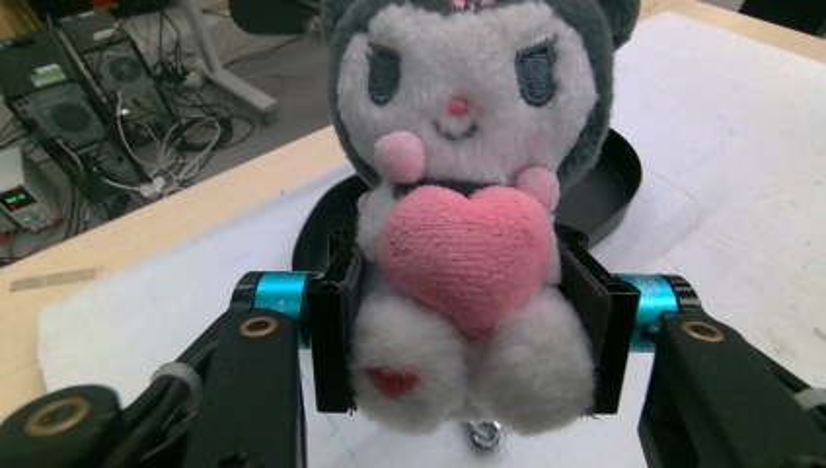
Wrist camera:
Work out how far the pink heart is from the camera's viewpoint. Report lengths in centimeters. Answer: 7.1 centimetres
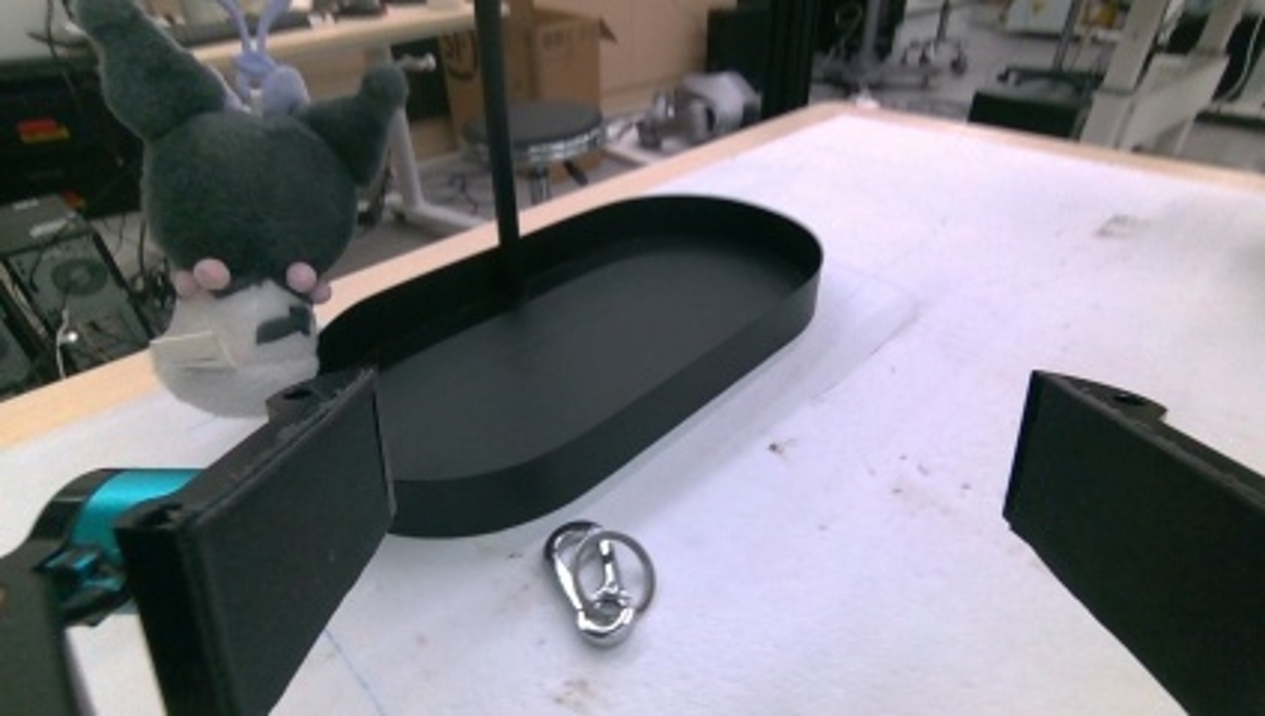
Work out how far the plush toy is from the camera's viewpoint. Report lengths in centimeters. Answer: 23.3 centimetres
